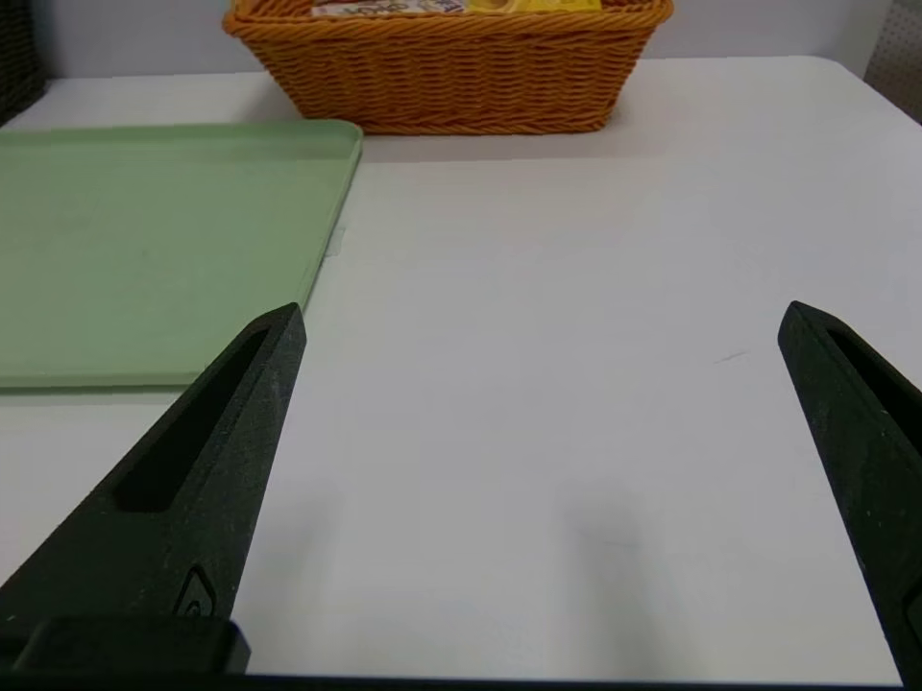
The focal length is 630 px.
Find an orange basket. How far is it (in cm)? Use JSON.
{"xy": [452, 77], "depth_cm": 41.6}
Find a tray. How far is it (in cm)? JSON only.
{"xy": [88, 250], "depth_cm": 34.5}
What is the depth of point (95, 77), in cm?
58.9
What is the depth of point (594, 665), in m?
0.18
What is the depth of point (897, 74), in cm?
86.2
